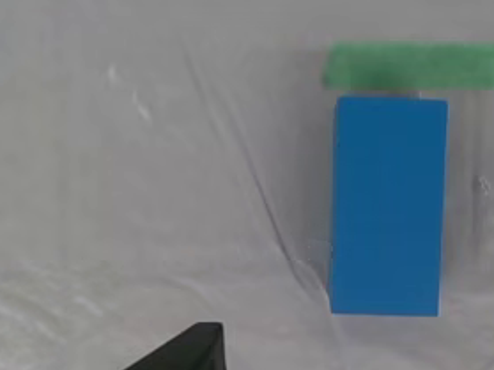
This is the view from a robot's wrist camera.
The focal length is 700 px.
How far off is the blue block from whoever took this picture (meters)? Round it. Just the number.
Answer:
0.25
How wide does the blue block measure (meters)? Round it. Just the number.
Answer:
0.04
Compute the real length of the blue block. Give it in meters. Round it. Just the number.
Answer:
0.08
